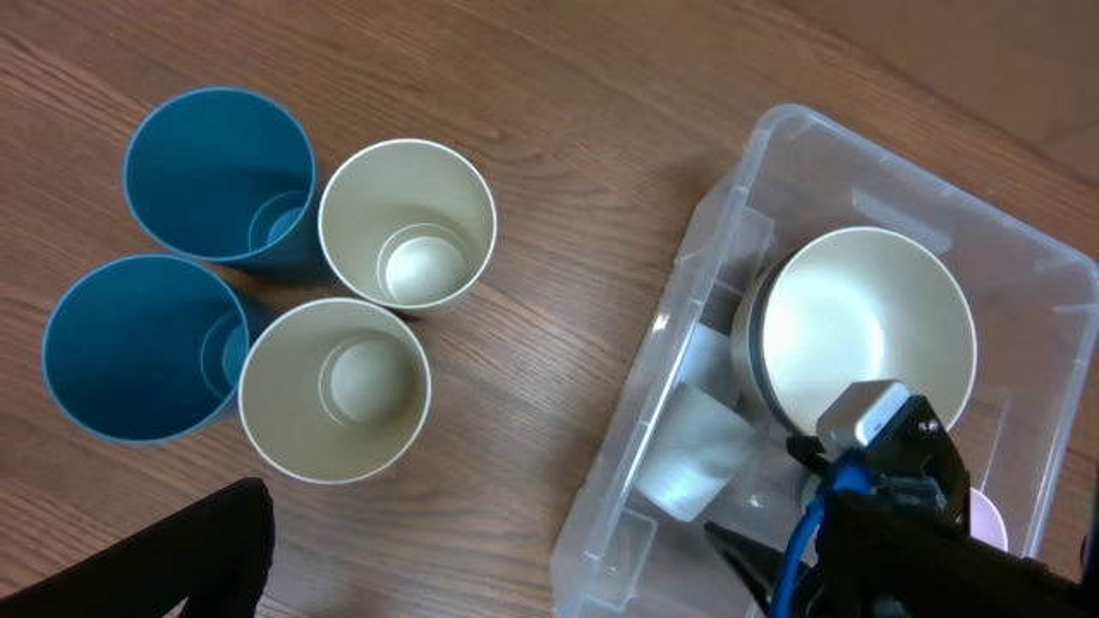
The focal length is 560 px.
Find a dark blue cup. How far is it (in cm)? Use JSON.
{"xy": [155, 327], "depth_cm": 32.8}
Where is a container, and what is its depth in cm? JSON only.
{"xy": [818, 181], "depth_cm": 42.0}
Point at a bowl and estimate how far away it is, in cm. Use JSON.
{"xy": [852, 311], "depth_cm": 47.0}
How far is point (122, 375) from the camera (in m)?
0.304
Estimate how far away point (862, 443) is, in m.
0.244
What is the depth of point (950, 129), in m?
0.545
